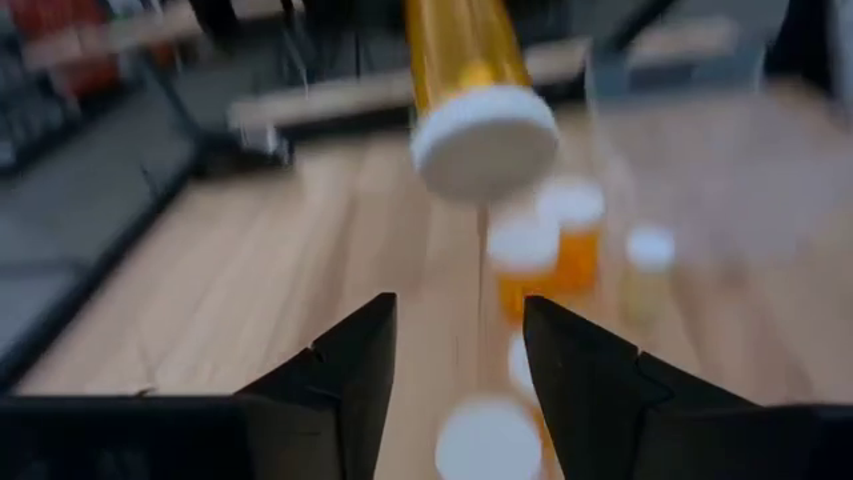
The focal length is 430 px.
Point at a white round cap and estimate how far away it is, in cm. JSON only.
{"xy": [649, 247], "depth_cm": 25.5}
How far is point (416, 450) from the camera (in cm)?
25.5
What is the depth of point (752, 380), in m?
0.245
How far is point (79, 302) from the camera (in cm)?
42.0
